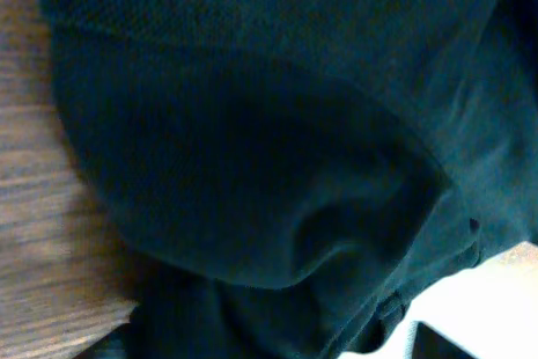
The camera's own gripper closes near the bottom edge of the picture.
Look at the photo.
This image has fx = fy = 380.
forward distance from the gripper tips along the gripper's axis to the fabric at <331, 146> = 25 millimeters.
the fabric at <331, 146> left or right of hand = Right.
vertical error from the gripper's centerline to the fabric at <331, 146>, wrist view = 44 millimeters up.
